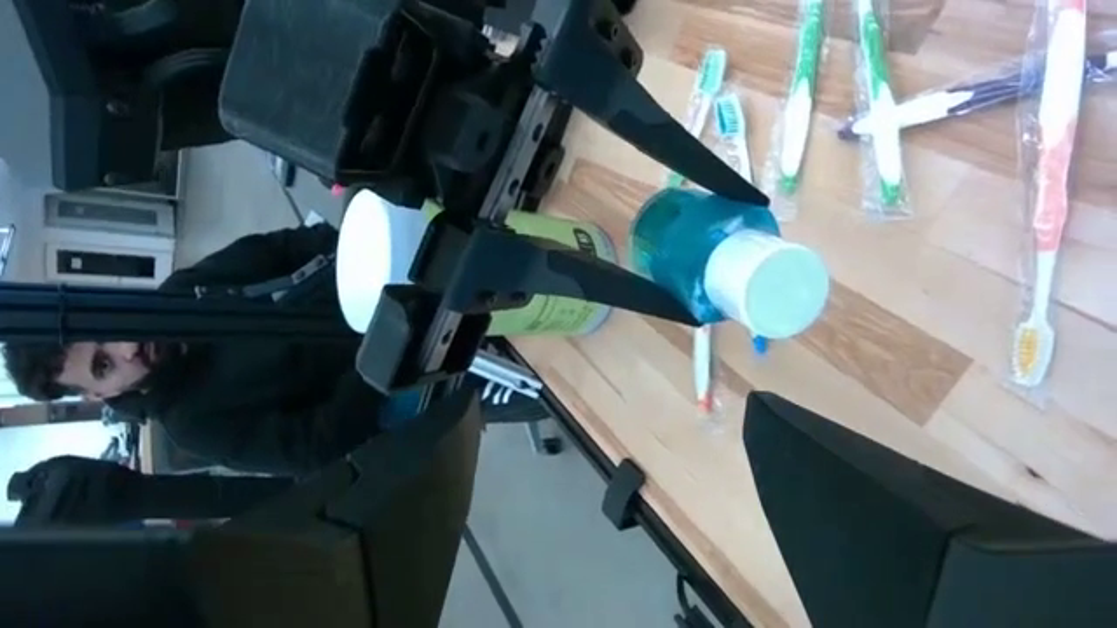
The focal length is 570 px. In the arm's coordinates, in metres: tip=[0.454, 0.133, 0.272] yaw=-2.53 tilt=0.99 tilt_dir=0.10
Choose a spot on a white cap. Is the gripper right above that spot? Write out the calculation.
White cap: at (765, 273)
Spot straight below the gripper: (1027, 374)
Offset right in the image ~ 0.008 m (as if seen from straight overhead; perspective puts the point's pixel left of the landing spot)
Offset up in the image ~ 0.029 m
Image right, in the arm's axes = (cos(yaw), sin(yaw)) = (cos(-2.53), sin(-2.53)) = (-0.819, -0.574)
Image up, in the arm's axes = (-sin(yaw), cos(yaw)) = (0.574, -0.819)
Move = offset right * image right + offset up * image up = 0.008 * (-0.819, -0.574) + 0.029 * (0.574, -0.819) = (0.010, -0.028) m
Target = tip + move = (0.454, 0.133) + (0.010, -0.028) = (0.464, 0.105) m
Distance to move = sqrt(0.010**2 + (-0.028)**2) = 0.030 m
Lined up (within 0.02 m)? 0.030 >= 0.02, so no
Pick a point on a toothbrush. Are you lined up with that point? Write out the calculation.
Toothbrush: at (1060, 96)
Spot straight below the gripper: (1027, 374)
Offset right in the image ~ 0.018 m
Offset up in the image ~ 0.129 m
Image right, in the arm's axes = (cos(yaw), sin(yaw)) = (cos(-2.53), sin(-2.53)) = (-0.819, -0.574)
Image up, in the arm's axes = (-sin(yaw), cos(yaw)) = (0.574, -0.819)
Move = offset right * image right + offset up * image up = 0.018 * (-0.819, -0.574) + 0.129 * (0.574, -0.819) = (0.059, -0.116) m
Target = tip + move = (0.454, 0.133) + (0.059, -0.116) = (0.513, 0.017) m
Distance to move = sqrt(0.059**2 + (-0.116)**2) = 0.130 m
Lined up (within 0.02 m)? 0.130 >= 0.02, so no
